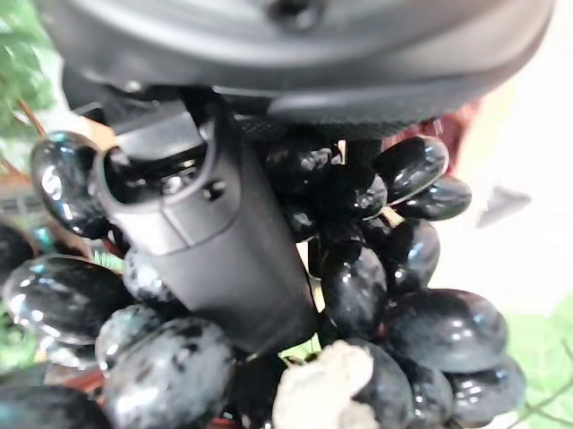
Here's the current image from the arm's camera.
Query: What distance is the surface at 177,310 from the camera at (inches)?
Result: It's 3 in away.
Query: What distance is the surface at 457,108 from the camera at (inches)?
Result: It's 2 in away.
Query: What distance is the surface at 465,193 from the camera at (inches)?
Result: It's 4 in away.
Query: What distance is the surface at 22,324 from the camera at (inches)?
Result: It's 3 in away.
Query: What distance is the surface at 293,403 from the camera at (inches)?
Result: It's 3 in away.
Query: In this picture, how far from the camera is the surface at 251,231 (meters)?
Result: That's 0.06 m.
